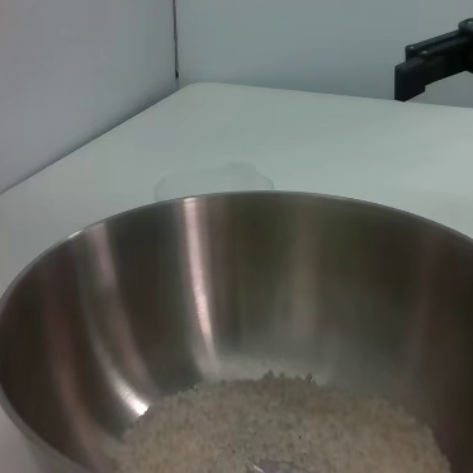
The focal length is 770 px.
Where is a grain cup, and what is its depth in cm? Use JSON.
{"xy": [213, 178], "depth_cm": 65.2}
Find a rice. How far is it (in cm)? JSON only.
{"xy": [285, 429], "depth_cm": 36.3}
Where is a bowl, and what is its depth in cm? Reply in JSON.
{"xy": [190, 258], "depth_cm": 40.1}
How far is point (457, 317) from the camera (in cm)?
34.6
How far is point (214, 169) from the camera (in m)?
0.67
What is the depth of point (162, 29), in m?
0.86
